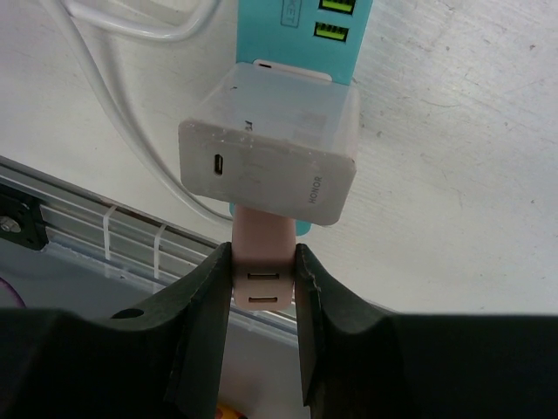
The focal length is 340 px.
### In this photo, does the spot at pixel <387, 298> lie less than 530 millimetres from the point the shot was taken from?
Yes

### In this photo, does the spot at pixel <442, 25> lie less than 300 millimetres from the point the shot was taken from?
Yes

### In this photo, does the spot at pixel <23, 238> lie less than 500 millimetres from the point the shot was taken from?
Yes

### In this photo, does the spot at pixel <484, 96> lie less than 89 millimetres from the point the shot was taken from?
No

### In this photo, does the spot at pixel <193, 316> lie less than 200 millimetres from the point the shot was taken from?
Yes

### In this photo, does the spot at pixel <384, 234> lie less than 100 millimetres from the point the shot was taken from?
No

